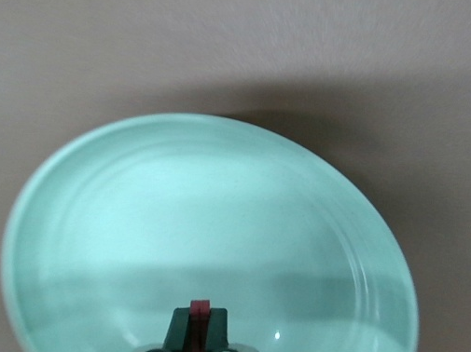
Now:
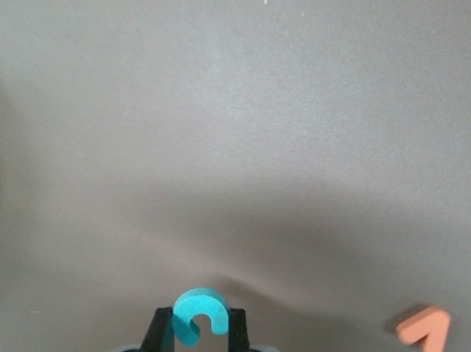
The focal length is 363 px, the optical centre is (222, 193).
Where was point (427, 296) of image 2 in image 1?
out of view
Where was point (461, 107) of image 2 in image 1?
out of view
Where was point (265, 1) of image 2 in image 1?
out of view
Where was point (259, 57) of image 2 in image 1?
out of view
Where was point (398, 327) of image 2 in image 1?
out of view
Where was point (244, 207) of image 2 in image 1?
out of view
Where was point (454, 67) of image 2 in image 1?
out of view
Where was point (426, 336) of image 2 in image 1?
out of view
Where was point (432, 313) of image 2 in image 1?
out of view
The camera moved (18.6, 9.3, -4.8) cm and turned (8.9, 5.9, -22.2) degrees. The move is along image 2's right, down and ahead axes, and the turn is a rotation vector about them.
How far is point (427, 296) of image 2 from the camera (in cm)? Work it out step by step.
In image 1: out of view, so can't triangulate
Estimated depth ~ 18.7 cm
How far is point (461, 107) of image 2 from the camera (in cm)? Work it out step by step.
In image 1: out of view, so can't triangulate
Estimated depth ~ 17.5 cm
